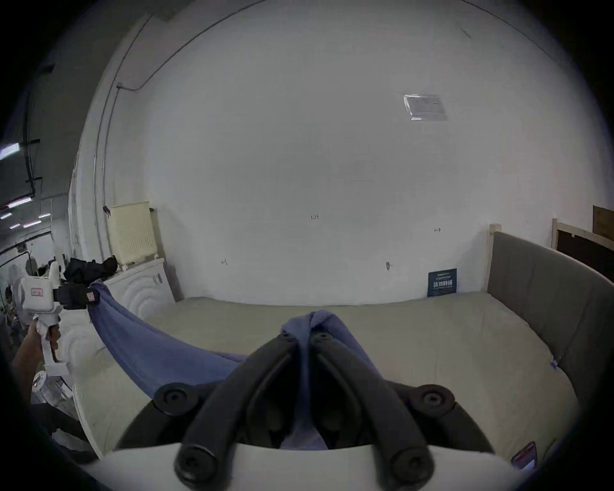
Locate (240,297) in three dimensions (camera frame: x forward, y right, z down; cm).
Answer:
(112.1, -44.5, 34.4)

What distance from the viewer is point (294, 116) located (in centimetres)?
78.6

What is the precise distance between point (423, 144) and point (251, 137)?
897 mm

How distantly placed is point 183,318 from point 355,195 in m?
1.185

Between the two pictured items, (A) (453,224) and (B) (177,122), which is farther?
(B) (177,122)

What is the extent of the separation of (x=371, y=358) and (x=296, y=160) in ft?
2.981

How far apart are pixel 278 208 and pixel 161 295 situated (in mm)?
1149

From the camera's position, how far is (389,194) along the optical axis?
0.773m

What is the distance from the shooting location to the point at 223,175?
0.961 meters

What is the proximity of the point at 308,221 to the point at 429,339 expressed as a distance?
0.746 meters

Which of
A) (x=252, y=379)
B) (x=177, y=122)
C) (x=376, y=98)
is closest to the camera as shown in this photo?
(x=252, y=379)

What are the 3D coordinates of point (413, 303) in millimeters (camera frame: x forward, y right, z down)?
(764, 521, 284)

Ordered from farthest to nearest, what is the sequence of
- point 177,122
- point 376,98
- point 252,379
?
point 177,122 > point 376,98 > point 252,379

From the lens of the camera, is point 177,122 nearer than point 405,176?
No

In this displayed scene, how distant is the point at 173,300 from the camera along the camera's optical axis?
1169mm

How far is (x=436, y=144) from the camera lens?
0.646m

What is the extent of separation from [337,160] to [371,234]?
38.7 cm

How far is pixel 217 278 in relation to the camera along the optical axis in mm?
1140

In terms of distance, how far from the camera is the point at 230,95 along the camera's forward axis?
2.709 ft

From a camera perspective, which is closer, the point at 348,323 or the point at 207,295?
the point at 348,323

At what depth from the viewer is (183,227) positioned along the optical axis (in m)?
1.140

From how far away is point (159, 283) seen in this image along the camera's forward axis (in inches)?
42.53

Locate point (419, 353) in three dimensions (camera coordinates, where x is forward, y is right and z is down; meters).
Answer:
(0.461, 0.373, 0.358)
